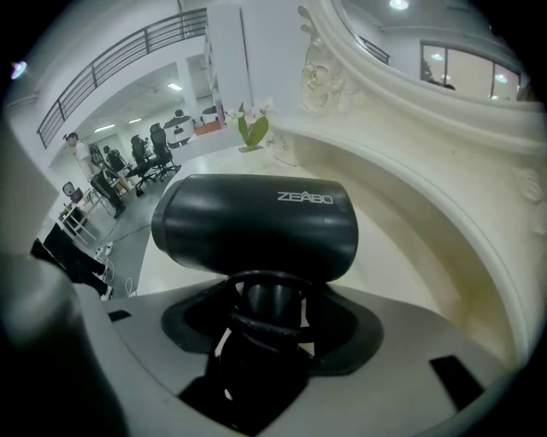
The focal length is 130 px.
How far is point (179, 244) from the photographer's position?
0.069 m

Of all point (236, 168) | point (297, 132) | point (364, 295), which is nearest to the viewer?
point (364, 295)

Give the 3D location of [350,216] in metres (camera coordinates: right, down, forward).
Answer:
(0.050, 0.000, 0.075)

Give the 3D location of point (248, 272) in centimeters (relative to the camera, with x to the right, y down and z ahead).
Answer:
(-1.7, 3.9, 8.5)

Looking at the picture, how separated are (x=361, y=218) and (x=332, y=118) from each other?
250 mm

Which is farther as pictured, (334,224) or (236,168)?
(236,168)

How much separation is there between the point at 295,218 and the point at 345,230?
1.28 inches

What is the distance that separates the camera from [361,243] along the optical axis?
15.5 cm

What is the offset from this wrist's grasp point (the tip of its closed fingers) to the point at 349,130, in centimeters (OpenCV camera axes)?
(17.1, -24.0, 11.6)

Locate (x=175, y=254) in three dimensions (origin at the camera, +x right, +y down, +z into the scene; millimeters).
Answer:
(-64, 25, 72)

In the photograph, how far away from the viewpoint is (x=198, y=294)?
67mm

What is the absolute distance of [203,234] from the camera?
0.079 m

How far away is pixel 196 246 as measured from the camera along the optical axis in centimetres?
6.8

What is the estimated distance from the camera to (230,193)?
0.263 feet

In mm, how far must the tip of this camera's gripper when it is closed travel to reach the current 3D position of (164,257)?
169

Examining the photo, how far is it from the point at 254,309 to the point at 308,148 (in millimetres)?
310

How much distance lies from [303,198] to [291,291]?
6.7 centimetres

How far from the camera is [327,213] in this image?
0.246 ft

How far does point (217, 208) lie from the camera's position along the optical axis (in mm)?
77

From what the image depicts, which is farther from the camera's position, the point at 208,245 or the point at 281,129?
the point at 281,129

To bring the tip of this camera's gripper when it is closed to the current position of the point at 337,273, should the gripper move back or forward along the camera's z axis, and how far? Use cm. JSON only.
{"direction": "back", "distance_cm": 2.6}

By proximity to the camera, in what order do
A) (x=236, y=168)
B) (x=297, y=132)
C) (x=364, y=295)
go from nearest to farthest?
(x=364, y=295)
(x=297, y=132)
(x=236, y=168)

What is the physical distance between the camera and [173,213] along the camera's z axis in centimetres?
7.2

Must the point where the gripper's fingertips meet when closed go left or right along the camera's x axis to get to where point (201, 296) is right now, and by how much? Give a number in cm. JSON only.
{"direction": "left", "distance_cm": 3.7}

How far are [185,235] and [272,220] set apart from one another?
0.179 feet

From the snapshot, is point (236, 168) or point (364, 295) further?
point (236, 168)

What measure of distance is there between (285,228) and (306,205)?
19mm
